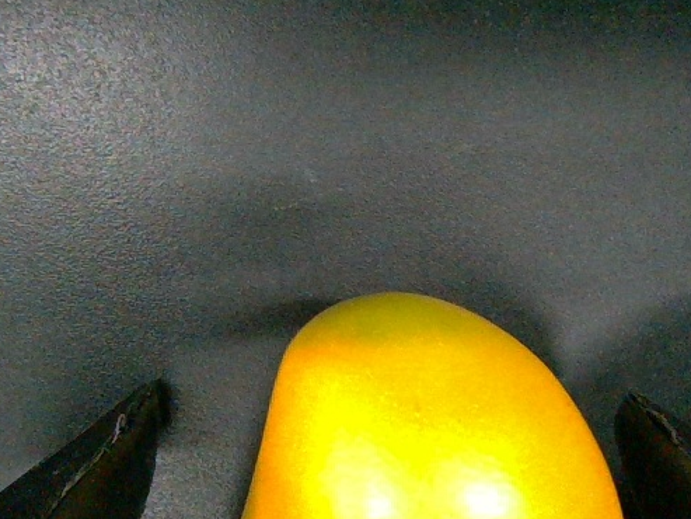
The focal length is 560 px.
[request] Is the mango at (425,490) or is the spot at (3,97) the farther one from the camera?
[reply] the spot at (3,97)
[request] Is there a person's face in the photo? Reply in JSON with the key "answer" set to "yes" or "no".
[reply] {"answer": "no"}
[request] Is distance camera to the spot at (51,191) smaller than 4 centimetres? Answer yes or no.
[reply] no
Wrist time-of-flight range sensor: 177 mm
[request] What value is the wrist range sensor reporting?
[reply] The wrist range sensor is reporting 177 mm.
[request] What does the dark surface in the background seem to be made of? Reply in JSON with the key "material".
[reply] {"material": "smooth leather-like or plastic material"}
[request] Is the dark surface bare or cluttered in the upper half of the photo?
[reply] The dark surface is bare in the upper half of the photo.
